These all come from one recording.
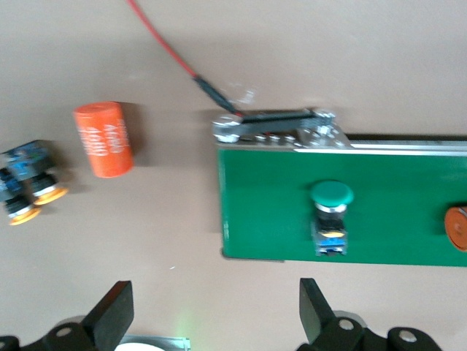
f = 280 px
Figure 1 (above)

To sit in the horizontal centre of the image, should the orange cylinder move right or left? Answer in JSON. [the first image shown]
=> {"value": "right"}
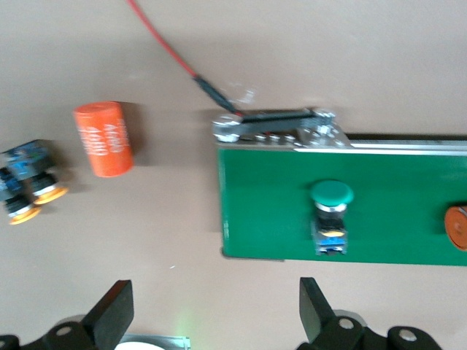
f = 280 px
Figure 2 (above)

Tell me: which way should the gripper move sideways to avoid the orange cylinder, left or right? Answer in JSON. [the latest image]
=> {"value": "right"}
